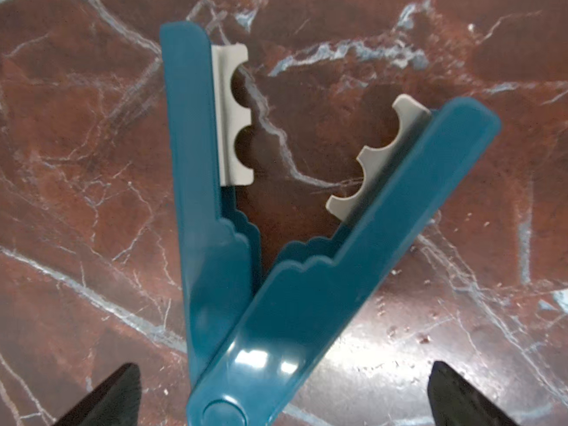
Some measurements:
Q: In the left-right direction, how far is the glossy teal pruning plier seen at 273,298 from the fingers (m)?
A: Left: 0.003 meters
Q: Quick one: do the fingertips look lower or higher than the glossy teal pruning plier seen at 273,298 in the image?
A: Lower
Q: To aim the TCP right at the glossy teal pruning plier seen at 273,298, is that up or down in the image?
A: Up
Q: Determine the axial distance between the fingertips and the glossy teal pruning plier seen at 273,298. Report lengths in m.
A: 0.011 meters
